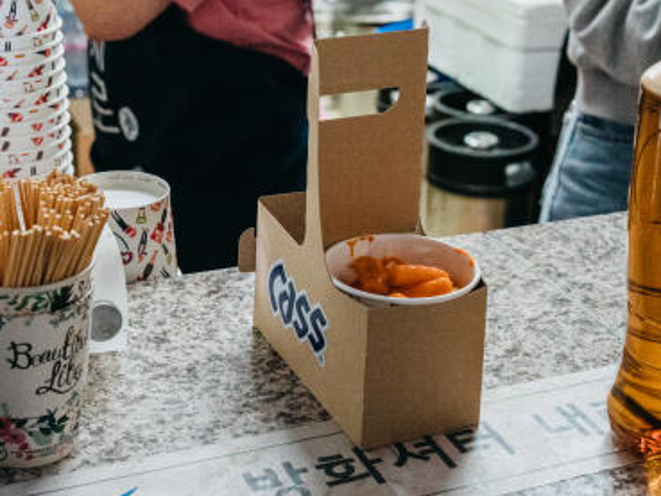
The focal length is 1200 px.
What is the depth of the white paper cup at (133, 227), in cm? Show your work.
Endpoints: (120, 171), (161, 280)
Real size ≈ 12.1 cm
Size in pixels = √((161 − 120)² + (280 − 171)²) = 116 px
Depth = focal length × real size ÷ size in pixels = 1200 × 12.1 ÷ 116 = 125.2 cm
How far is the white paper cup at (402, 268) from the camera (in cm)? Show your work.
Endpoints: (327, 268), (478, 268)
Real size ≈ 12.6 cm
Size in pixels = 478 − 327 = 151 px
Depth = focal length × real size ÷ size in pixels = 1200 × 12.6 ÷ 151 = 100.1 cm
